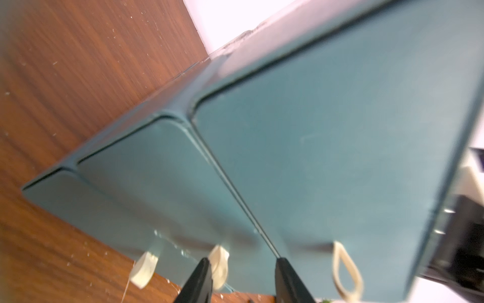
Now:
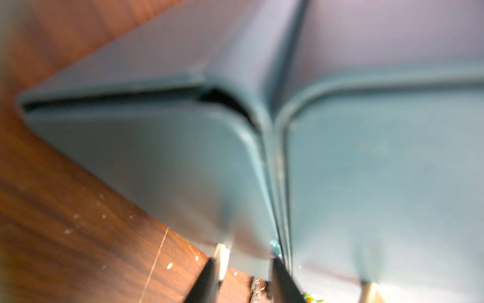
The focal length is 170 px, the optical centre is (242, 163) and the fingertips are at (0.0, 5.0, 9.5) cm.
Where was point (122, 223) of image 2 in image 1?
[100, 257]
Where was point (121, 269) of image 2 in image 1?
[102, 286]
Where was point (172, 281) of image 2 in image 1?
[146, 298]
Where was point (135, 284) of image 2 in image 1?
[114, 297]
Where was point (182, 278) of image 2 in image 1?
[155, 296]
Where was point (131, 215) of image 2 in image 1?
[106, 252]
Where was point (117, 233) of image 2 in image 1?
[98, 263]
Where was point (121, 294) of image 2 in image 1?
[104, 302]
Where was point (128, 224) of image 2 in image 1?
[104, 258]
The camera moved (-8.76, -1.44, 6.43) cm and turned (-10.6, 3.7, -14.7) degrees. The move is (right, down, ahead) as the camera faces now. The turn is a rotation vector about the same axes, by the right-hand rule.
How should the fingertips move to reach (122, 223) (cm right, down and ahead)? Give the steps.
Match in image 1: (100, 257)
Lens distortion: small
With the camera's turn undone = (100, 257) rotated by (10.6, -3.7, 14.7) degrees = (75, 185)
Parallax in x = 75 - 122 = -47 px
Pixels from centre = 75 - 242 = -167 px
Depth = (focal length * move right - pixels from centre * move ahead) / parallax = (170 * (-8.76) - (-167) * 6.43) / (-47) = (-1489.2 - (-1073.81)) / (-47) = -415.39 / (-47) = 8.8 cm
Right of the camera ~ -6.2 cm
Down from the camera ~ 2.9 cm
From the fingertips = (right, down, depth) - fingertips = (-6.2, 2.9, 8.8) - (0.0, 5.0, 9.5) = (-6.2, -2.1, -0.7) cm
Would closing now pinch that exact spot? no
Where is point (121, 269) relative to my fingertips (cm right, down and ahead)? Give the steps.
Match in image 1: (102, 286)
Lens distortion: small, but non-square pixels can throw off triangulation
Depth by eye ~ 8.8 cm
Right of the camera ~ -6.3 cm
Down from the camera ~ 5.1 cm
From the fingertips = (right, down, depth) - fingertips = (-6.3, 5.1, 8.8) - (0.0, 5.0, 9.5) = (-6.3, 0.1, -0.7) cm
Would closing now pinch that exact spot? no
